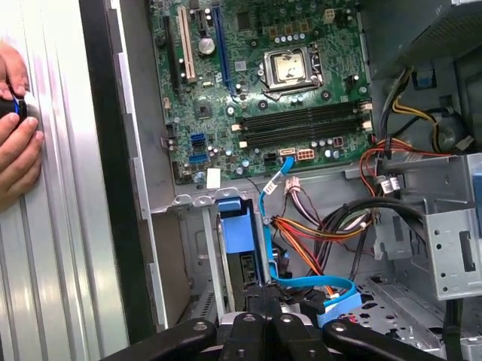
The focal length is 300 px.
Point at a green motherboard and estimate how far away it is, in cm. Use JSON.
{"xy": [263, 82], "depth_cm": 35.2}
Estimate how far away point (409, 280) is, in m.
0.316
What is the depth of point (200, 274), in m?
0.374
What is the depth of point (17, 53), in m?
0.387
